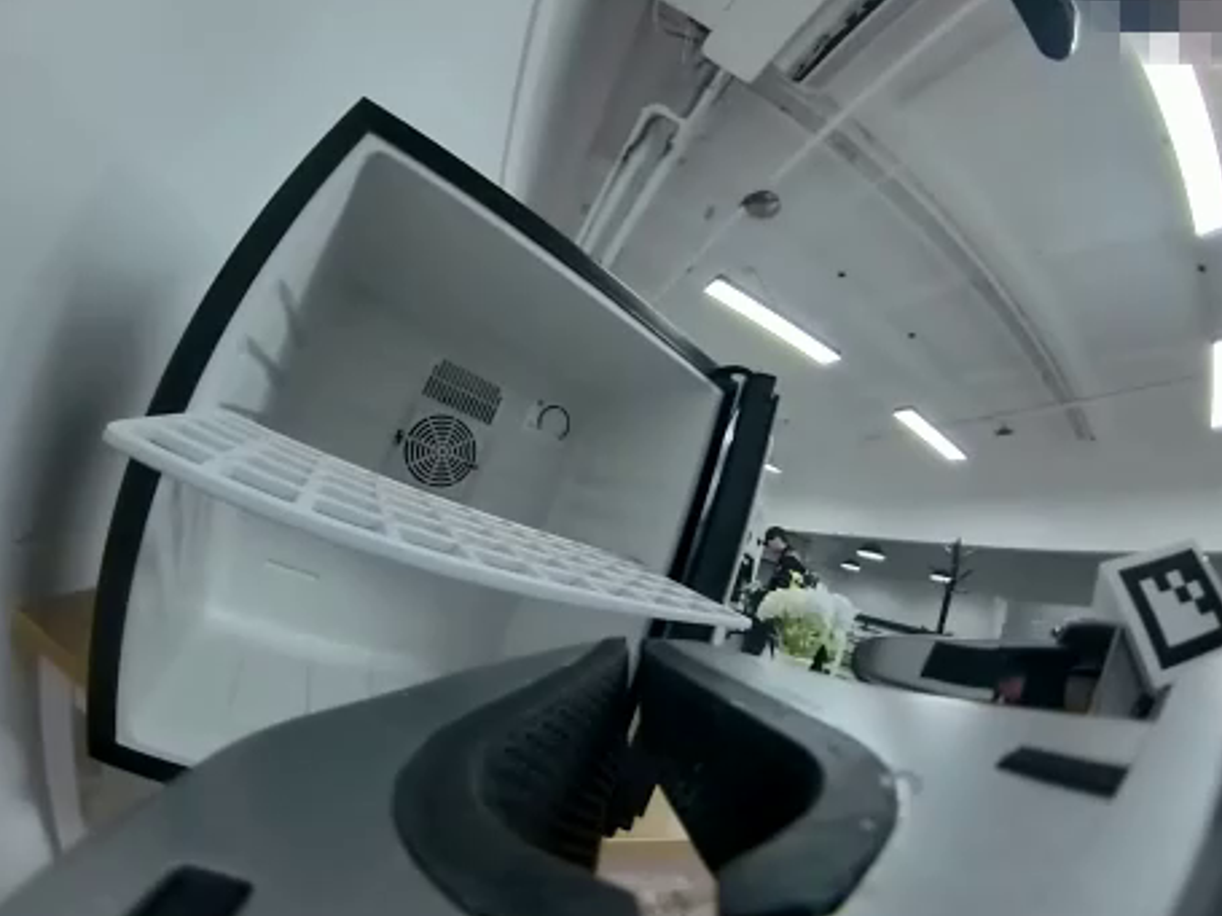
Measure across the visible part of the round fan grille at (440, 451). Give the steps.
True size ~ 6.7 cm
Opposite edges: (404, 451), (476, 451)
Apparent size = 476 - 404 = 72 px
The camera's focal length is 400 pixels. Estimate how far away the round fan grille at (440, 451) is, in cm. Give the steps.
Distance from the camera = focal length * true size / apparent size = 400 * 6.7 / 72 = 37.2 cm
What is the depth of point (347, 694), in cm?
29.1
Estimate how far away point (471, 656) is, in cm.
37.8
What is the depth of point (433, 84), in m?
0.556
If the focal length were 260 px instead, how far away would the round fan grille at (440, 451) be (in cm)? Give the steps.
Distance from the camera = focal length * true size / apparent size = 260 * 6.7 / 72 = 24.2 cm
